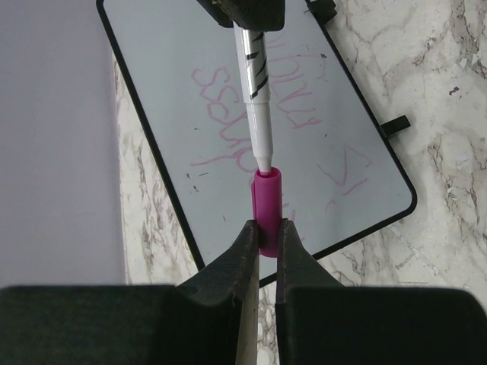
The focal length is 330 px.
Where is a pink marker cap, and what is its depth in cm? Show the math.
Location: (267, 182)
Edge pixels: (253, 213), (282, 212)
Size in the image = sqrt((282 - 253)^2 + (213 - 212)^2) = 29 px
Actual size: about 1.2 cm
Depth = focal length * actual size / size in the image = 330 * 1.2 / 29 = 13.7 cm
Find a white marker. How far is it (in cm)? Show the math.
Location: (249, 39)
Edge pixels: (248, 30), (265, 172)
Size in the image = sqrt((265 - 248)^2 + (172 - 30)^2) = 143 px
Actual size: about 5.2 cm
Depth = focal length * actual size / size in the image = 330 * 5.2 / 143 = 12.0 cm
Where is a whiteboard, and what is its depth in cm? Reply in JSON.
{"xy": [348, 192], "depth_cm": 30.0}
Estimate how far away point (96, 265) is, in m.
0.641
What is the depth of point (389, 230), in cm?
35.4
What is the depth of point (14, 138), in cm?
53.8
